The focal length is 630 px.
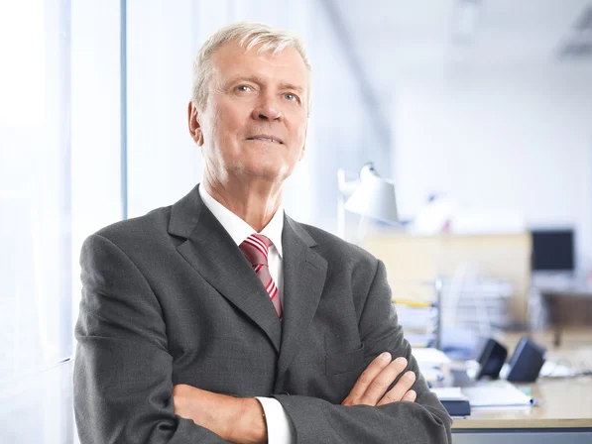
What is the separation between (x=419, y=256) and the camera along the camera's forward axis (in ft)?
15.8

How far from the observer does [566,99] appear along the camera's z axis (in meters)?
8.11

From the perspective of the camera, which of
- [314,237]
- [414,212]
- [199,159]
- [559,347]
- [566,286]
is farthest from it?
[414,212]

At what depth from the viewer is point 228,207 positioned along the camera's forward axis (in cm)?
141

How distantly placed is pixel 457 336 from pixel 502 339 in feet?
2.25

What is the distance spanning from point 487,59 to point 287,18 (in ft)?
13.8

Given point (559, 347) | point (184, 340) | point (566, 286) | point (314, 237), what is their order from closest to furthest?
point (184, 340), point (314, 237), point (559, 347), point (566, 286)

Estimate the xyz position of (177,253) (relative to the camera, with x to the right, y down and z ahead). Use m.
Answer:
(-0.24, 0.06, 1.27)

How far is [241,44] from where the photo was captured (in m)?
1.35

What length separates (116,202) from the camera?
1728 mm

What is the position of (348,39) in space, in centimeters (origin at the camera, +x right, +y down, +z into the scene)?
(57, -197, 675)

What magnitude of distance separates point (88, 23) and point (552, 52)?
23.3 feet

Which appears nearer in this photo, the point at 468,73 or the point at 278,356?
the point at 278,356

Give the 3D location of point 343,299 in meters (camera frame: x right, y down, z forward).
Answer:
(0.10, 0.17, 1.37)

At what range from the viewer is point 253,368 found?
1243 mm

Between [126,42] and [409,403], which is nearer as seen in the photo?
[409,403]

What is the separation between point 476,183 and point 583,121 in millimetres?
1563

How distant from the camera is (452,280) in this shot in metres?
5.48

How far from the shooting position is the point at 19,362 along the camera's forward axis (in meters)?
1.24

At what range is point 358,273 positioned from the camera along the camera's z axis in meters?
1.43

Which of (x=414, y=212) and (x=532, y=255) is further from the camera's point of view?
(x=414, y=212)

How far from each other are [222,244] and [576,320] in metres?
5.72

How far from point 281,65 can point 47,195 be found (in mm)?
583
